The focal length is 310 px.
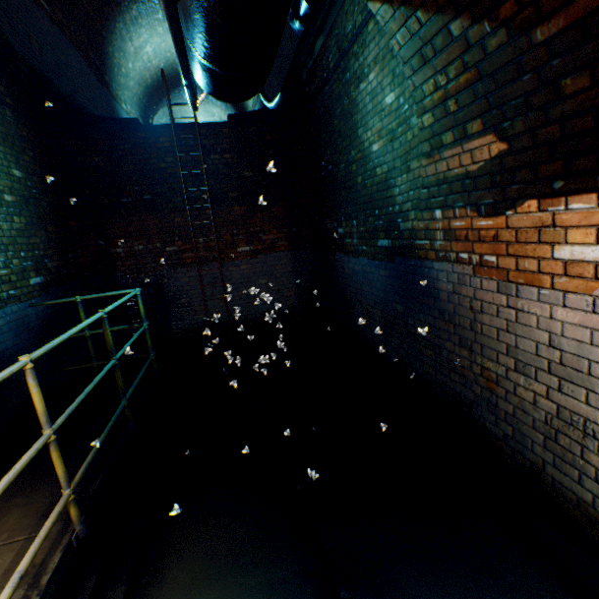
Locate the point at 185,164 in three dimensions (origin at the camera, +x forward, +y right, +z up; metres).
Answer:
(6.17, -2.25, 2.66)

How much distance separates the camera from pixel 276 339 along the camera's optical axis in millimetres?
7029

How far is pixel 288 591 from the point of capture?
253 cm

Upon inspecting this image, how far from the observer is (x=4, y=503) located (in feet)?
8.00

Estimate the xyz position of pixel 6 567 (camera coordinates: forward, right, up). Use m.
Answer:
(1.93, -1.81, -1.65)

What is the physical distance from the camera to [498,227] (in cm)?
219

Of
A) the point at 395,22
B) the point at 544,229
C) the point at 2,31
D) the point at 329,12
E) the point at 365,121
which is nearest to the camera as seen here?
the point at 544,229

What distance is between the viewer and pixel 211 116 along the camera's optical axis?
18.3 m

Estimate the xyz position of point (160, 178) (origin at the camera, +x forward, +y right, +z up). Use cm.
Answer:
(612, -271, 237)

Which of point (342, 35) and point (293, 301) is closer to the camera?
point (342, 35)

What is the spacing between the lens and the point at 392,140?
3344mm

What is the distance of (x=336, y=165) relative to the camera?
4961 millimetres

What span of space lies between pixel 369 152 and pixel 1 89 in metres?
5.17

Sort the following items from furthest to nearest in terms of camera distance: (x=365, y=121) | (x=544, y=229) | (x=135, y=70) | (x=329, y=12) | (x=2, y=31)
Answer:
(x=135, y=70), (x=2, y=31), (x=329, y=12), (x=365, y=121), (x=544, y=229)

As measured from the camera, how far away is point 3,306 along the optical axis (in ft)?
12.2

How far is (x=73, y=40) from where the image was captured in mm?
7124

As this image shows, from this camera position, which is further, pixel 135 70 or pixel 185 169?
pixel 135 70

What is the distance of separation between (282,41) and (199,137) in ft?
10.3

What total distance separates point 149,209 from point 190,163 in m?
1.21

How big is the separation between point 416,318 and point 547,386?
1.46 m

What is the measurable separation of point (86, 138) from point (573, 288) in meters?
7.28

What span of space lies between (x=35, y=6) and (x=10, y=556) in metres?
8.38

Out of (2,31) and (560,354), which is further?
(2,31)
